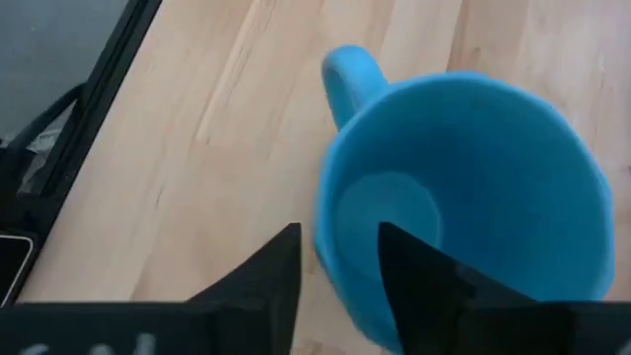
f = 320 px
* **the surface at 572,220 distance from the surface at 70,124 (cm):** 25.1
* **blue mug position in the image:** 463,197
